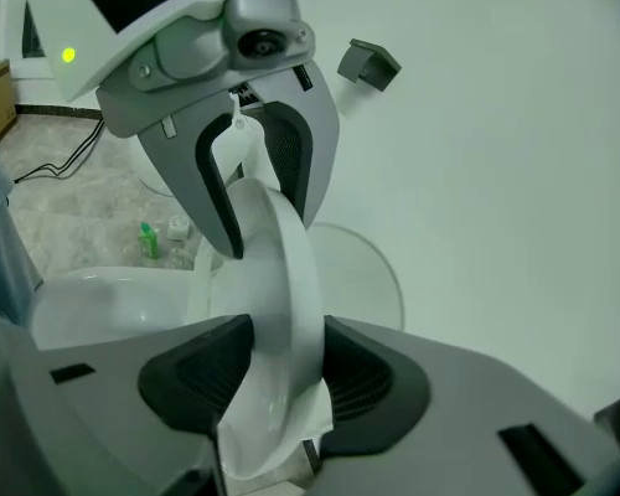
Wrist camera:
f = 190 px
<question>Pick the nearer of the spot at pixel (172,148) and the spot at pixel (433,257).</question>
<answer>the spot at pixel (172,148)</answer>
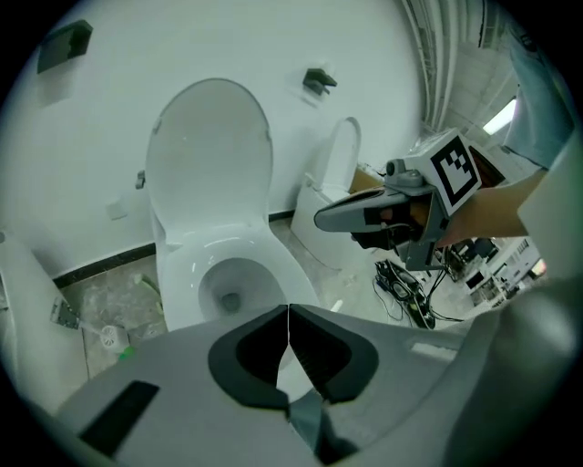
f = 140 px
<question>Pick the nearer of the seat located at (211,150) and the open bowl located at (229,278).</question>
<answer>the seat</answer>
